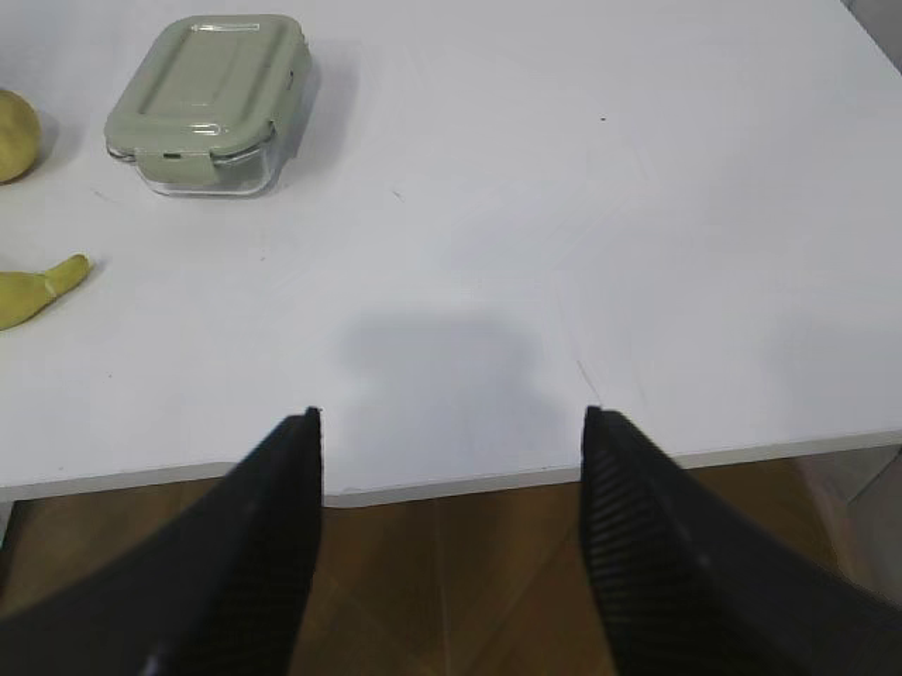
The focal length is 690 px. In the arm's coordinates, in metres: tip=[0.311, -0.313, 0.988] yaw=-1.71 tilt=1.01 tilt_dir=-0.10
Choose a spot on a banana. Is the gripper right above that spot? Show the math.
Banana: at (26, 292)
Spot straight below the gripper: (470, 637)
Offset right in the picture: about -0.243 m
Offset up in the picture: about 0.182 m
Picture right, in the arm's axes = (cos(yaw), sin(yaw)) = (cos(-1.71), sin(-1.71)) = (-0.139, -0.990)
Picture up, in the arm's axes = (-sin(yaw), cos(yaw)) = (0.990, -0.139)
Move = offset right * picture right + offset up * picture up = -0.243 * (-0.139, -0.990) + 0.182 * (0.990, -0.139) = (0.214, 0.215) m
Goal = tip + move = (0.311, -0.313) + (0.214, 0.215) = (0.525, -0.098) m
Distance to move = sqrt(0.214^2 + 0.215^2) = 0.303 m
Lined up (within 0.02 m)? 0.303 >= 0.02, so no
